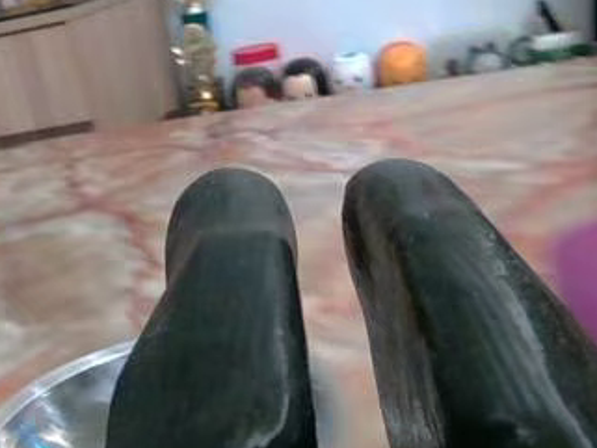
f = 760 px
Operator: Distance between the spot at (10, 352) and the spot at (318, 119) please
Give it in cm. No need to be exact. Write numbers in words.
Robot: Fifty-one centimetres.
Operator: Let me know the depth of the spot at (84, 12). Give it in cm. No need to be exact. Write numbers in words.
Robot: One hundred twelve centimetres.
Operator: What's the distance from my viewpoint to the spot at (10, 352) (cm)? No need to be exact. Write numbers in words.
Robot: Forty-six centimetres.
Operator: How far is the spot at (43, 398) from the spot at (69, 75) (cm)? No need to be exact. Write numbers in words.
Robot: Eighty-six centimetres.
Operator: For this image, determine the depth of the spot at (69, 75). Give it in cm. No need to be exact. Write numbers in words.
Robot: One hundred ten centimetres.
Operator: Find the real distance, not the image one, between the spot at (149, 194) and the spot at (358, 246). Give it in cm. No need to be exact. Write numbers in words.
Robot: Sixty-four centimetres.
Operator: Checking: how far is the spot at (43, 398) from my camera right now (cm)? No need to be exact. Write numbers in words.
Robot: Thirty-two centimetres.
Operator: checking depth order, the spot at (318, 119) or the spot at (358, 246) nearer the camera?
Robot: The spot at (358, 246).
